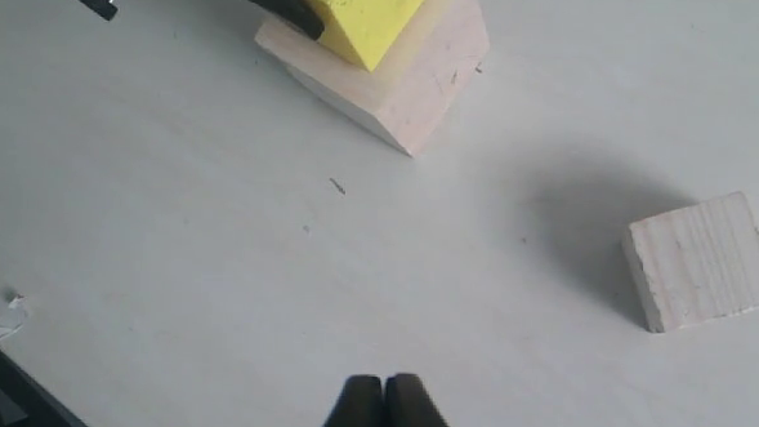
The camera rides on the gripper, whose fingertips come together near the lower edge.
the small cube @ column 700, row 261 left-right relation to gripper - Right
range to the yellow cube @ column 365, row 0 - 252 mm
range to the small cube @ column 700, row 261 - 277 mm
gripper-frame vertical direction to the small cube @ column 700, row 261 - Down
